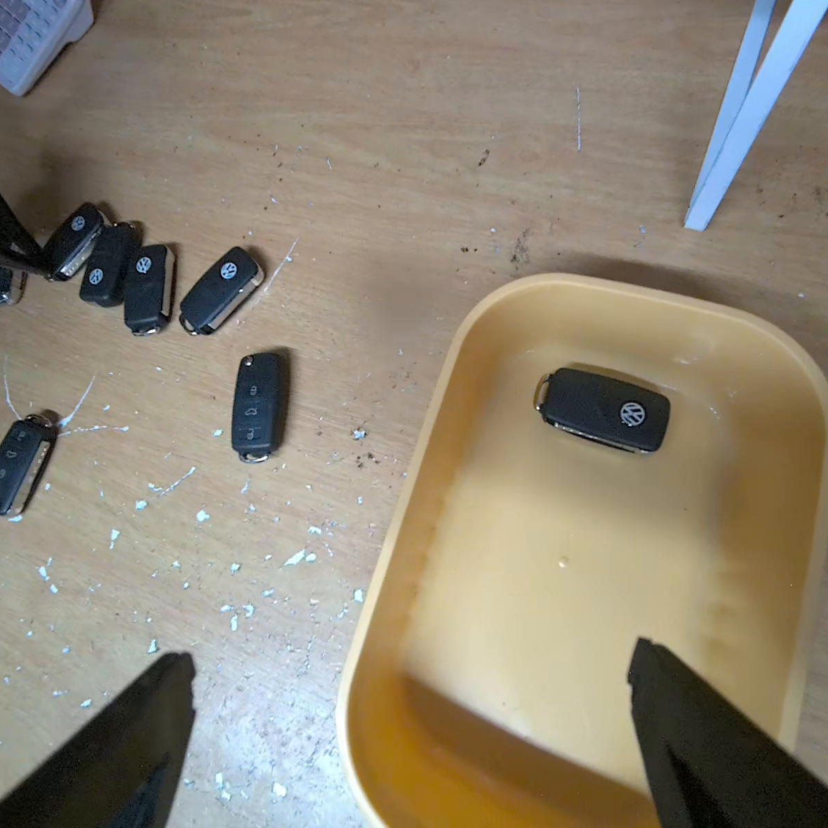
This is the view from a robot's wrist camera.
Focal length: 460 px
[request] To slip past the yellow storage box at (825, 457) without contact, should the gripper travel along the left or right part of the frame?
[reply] Left.
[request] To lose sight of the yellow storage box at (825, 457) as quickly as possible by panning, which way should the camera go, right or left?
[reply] Left.
